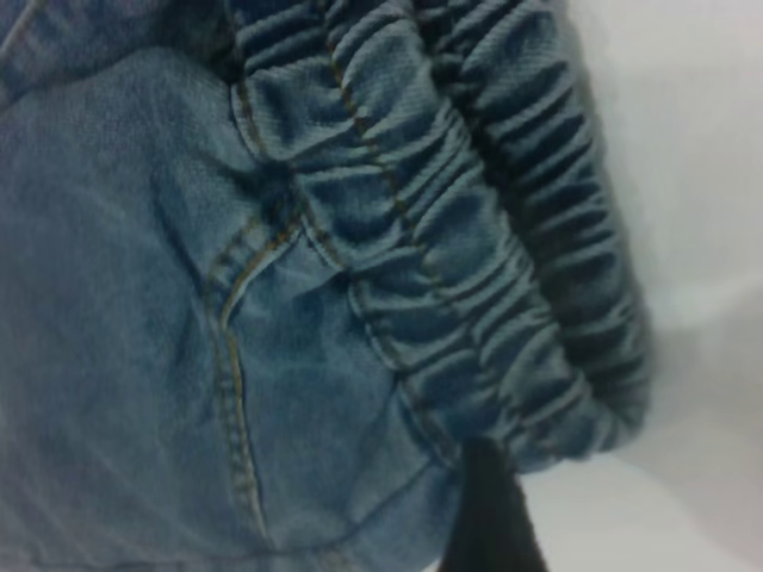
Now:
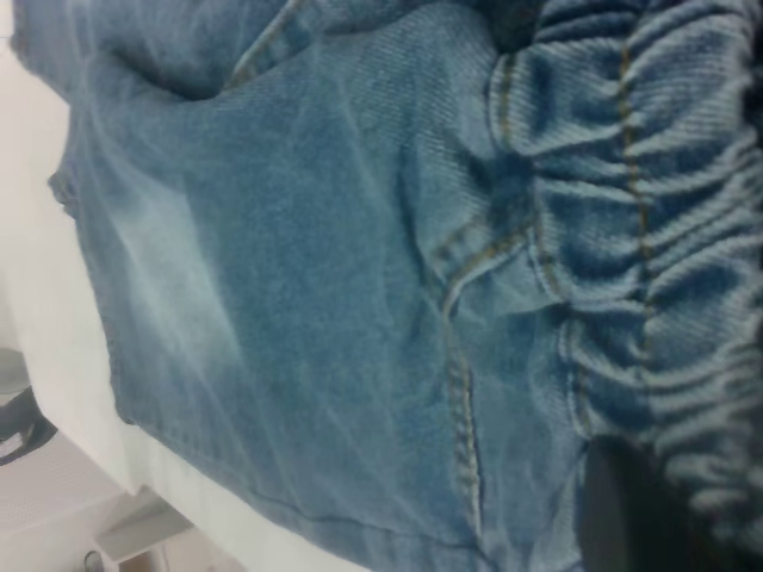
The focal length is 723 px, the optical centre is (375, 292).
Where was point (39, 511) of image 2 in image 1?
out of view
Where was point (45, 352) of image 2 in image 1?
out of view
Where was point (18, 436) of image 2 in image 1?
out of view
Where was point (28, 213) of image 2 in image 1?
out of view
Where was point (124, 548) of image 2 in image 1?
out of view
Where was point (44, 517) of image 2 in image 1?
out of view
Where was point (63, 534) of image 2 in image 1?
out of view
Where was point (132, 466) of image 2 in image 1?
out of view
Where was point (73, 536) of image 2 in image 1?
out of view
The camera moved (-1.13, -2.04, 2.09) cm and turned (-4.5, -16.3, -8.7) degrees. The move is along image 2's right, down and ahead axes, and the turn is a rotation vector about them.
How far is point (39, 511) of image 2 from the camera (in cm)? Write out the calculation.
In image 1: out of view, so can't triangulate
Depth by eye ≈ 281.6 cm
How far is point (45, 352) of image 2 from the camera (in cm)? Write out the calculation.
In image 1: out of view, so can't triangulate
Depth by eye ≈ 75.5 cm
